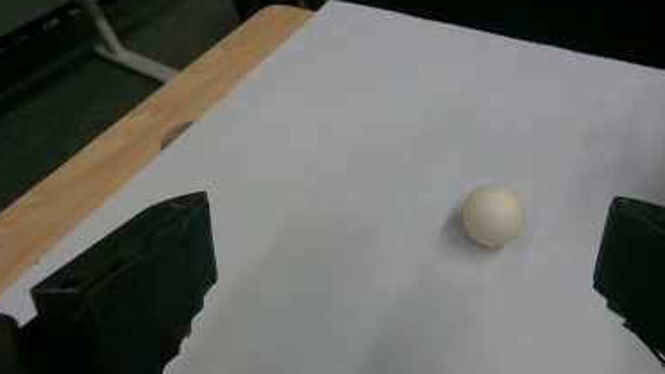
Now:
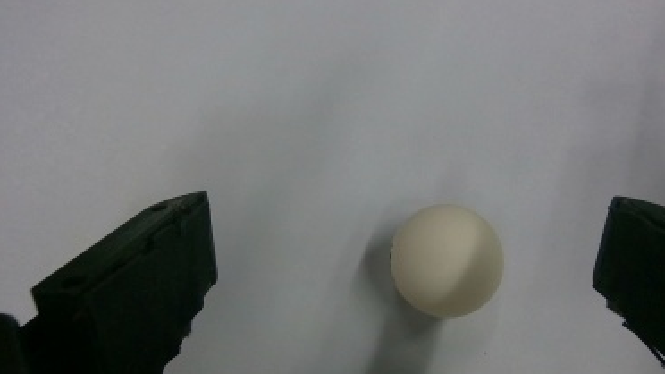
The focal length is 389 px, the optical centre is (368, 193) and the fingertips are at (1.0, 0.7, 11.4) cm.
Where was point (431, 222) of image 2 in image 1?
[485, 193]
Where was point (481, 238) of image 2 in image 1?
[514, 205]
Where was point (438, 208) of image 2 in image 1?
[488, 187]
